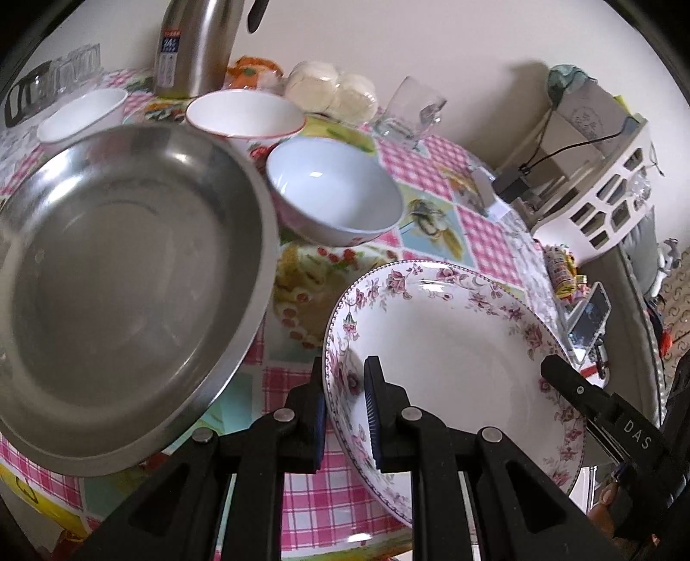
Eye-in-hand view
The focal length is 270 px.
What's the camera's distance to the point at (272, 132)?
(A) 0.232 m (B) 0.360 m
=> A
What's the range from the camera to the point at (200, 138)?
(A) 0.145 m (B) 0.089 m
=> A
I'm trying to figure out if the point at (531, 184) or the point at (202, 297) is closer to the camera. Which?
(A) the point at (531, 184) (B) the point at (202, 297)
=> B
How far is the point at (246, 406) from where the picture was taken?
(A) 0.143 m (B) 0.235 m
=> A
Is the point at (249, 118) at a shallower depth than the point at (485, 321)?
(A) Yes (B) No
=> B
